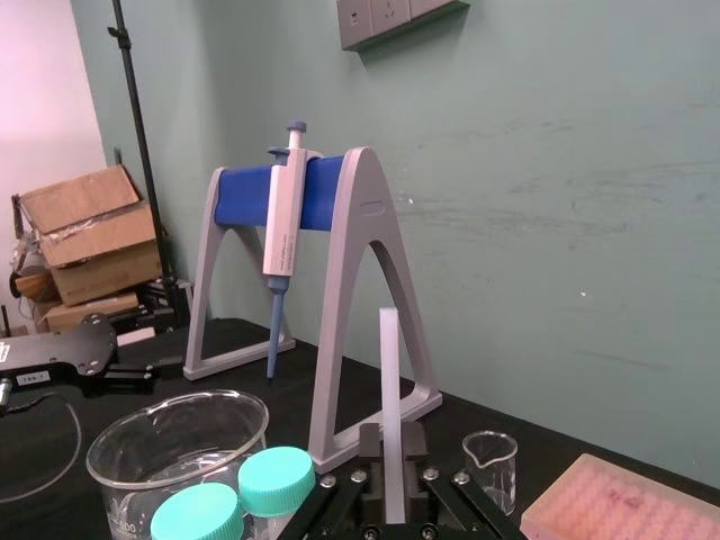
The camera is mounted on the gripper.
Would you say the spot at pixel (93, 190) lies more than 300 cm from where the camera is? (Y/N)
N.
What's the depth of the spot at pixel (351, 142) in this frame? I need it in centimetres. Answer in a sentence.
In camera coordinates, the spot at pixel (351, 142) has a depth of 90.1 cm.
The spot at pixel (170, 159) or the spot at pixel (448, 65), farther from camera? Answer in a sentence.
Between the spot at pixel (448, 65) and the spot at pixel (170, 159), the one that lies farther from the camera is the spot at pixel (170, 159).
Given the spot at pixel (539, 170) and the spot at pixel (251, 435), return the one farther from the camera. Answer in a sentence.
Of the two, the spot at pixel (539, 170) and the spot at pixel (251, 435), the farther is the spot at pixel (539, 170).
